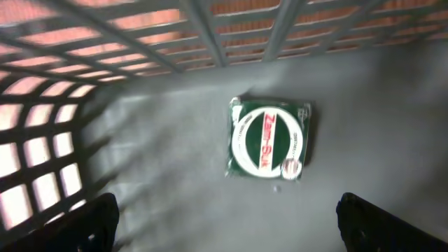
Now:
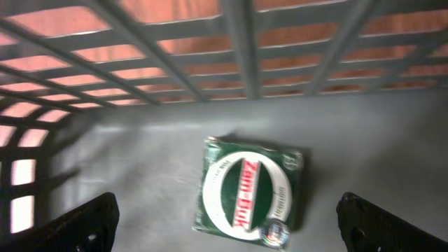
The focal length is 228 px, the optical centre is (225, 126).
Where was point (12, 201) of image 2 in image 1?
[61, 170]
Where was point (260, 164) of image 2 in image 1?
[277, 116]
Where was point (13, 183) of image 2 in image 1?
[58, 154]
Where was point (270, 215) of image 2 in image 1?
[288, 156]
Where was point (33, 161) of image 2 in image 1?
[70, 133]
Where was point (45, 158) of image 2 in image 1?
[77, 130]
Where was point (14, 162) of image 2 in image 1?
[55, 136]
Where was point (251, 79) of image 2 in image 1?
[275, 46]
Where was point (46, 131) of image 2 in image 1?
[76, 106]
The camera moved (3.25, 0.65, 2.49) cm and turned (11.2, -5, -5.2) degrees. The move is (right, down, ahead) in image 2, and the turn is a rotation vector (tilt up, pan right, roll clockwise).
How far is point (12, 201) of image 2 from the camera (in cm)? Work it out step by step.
In image 1: (61, 170)
Lens distortion: small
With the camera's turn undone = (61, 170) rotated by (-11.2, 5, 5.2) degrees = (77, 200)
Shift in x = 77 − 12 = 65 px
Pixels from centre = 77 − 225 = -148 px
Depth = (focal length × move right − pixels from centre × move ahead) / shift = (228 × 3.25 − (-148) × 2.49) / 65 = (741 − (-368.52)) / 65 = 1109.52 / 65 = 17.1 cm
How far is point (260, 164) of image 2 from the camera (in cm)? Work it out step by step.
In image 1: (277, 116)
Lens distortion: small
With the camera's turn undone = (277, 116) rotated by (-11.2, 5, 5.2) degrees = (298, 167)
Shift in x = 298 − 260 = 38 px
Pixels from centre = 298 − 225 = 73 px
Depth = (focal length × move right − pixels from centre × move ahead) / shift = (228 × 3.25 − 73 × 2.49) / 38 = (741 − 181.77) / 38 = 559.23 / 38 = 14.7 cm
